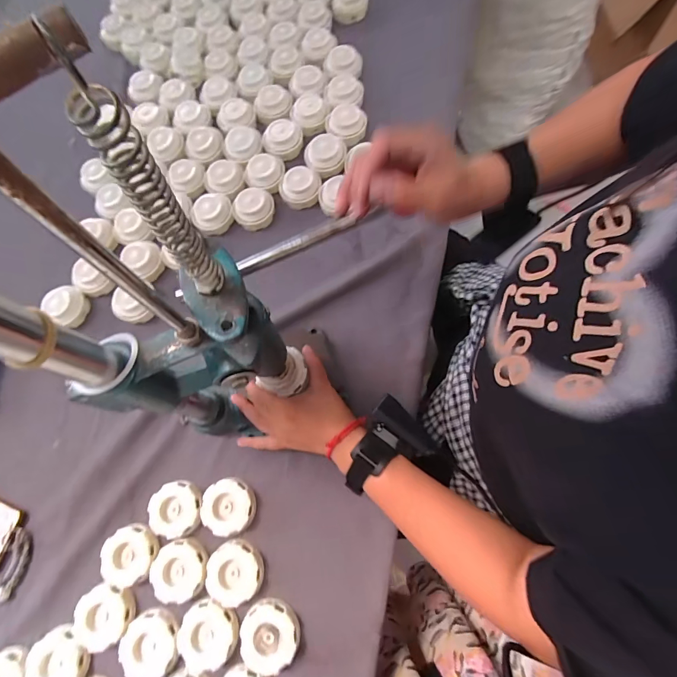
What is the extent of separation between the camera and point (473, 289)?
0.507m

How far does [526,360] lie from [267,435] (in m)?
0.277

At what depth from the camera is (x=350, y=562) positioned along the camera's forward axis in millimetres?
396

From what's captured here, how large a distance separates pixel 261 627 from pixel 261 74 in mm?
793

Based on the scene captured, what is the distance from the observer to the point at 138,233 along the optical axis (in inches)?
21.21

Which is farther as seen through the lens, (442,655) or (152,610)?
(442,655)

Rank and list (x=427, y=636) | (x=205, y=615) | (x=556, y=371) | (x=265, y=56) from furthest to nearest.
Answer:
(x=265, y=56), (x=427, y=636), (x=205, y=615), (x=556, y=371)

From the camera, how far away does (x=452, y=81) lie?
0.989 metres

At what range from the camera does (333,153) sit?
55.9 centimetres

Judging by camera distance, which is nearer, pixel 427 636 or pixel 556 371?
pixel 556 371

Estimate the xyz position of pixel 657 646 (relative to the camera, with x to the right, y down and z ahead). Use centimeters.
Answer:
(14.7, 14.4, 17.4)

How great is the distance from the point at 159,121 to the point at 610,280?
2.210 ft

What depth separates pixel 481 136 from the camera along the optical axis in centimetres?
136.1

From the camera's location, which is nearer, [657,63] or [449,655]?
[657,63]

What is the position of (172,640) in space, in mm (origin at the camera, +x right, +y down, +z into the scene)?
(-182, 331, 371)

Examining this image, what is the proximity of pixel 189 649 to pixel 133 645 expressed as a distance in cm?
6.4

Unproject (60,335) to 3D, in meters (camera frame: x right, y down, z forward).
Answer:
(-0.168, -0.001, 0.208)

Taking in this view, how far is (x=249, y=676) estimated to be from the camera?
359 mm

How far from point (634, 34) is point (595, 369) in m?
1.750

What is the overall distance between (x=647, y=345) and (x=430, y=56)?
36.64 inches

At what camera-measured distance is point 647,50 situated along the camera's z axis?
140.7cm

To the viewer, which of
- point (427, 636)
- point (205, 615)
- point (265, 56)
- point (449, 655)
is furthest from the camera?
point (265, 56)

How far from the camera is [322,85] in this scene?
24.49 inches
